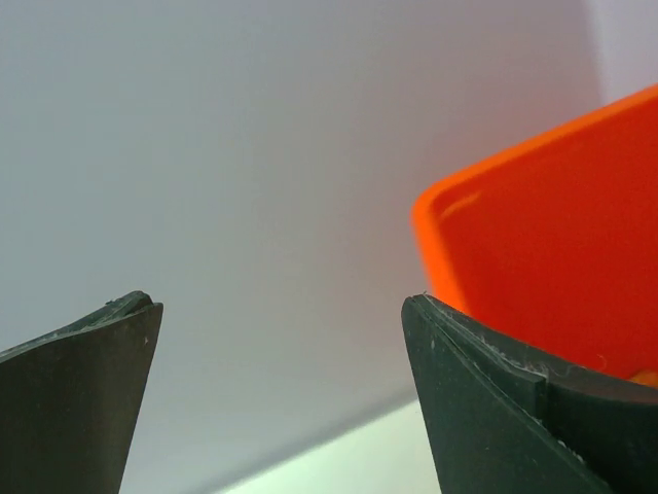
Query: Please tell me the depth of the orange bin at (x=572, y=232) as seen from the camera. Measure in cm. Use a full sentence.
Result: The image puts the orange bin at (x=572, y=232) at a depth of 41.0 cm.
Query: To center the gripper on the orange bin at (x=572, y=232), go left or right? Use a full sentence.
Result: In this image, the orange bin at (x=572, y=232) sits on the gripper's right.
